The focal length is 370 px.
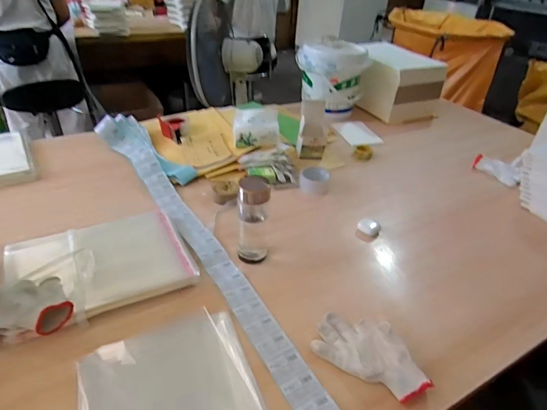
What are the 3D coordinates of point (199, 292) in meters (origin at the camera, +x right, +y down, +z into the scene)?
(-0.142, 0.166, 0.700)

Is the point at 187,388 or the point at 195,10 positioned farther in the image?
the point at 195,10

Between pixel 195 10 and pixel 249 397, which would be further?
pixel 195 10

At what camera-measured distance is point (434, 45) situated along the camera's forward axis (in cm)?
211.7

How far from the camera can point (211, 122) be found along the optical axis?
1279 mm

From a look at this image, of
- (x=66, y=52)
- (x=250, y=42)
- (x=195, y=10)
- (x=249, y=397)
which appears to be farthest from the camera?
(x=66, y=52)

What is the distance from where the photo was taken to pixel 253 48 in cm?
145.7

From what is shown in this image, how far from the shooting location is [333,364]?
0.599 m

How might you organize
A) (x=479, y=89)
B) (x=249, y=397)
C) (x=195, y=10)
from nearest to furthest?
1. (x=249, y=397)
2. (x=195, y=10)
3. (x=479, y=89)

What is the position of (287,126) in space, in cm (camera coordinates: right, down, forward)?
(5.3, -29.8, 139.0)

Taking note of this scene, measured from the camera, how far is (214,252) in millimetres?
802

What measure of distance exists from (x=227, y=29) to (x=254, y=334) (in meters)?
1.330

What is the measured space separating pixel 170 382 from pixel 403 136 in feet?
3.921

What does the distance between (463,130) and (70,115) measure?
6.613ft

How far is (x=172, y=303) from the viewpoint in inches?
26.73

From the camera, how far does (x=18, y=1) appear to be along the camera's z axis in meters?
1.778

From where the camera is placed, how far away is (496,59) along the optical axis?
7.114 ft

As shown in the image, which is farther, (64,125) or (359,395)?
(64,125)

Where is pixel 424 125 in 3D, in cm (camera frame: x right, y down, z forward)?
(61.7, -32.4, 150.0)

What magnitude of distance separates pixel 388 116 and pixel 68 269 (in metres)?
1.258

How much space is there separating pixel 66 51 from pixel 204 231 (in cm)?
175.8

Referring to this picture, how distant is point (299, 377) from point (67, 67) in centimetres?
215.4

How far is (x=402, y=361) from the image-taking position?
1.917ft
